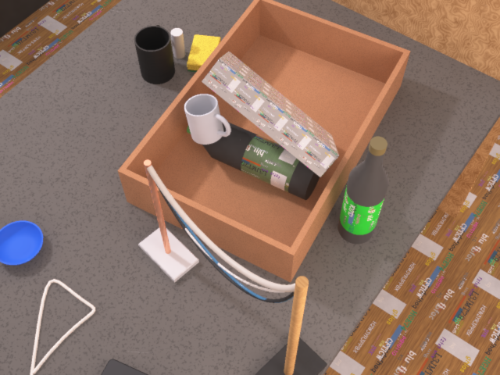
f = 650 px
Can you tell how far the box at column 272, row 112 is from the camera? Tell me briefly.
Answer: The depth of the box at column 272, row 112 is 1.25m.
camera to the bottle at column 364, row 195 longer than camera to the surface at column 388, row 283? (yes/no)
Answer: no
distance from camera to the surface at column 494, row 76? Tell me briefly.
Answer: Relative to the camera, the surface at column 494, row 76 sits at a depth of 1.61m.
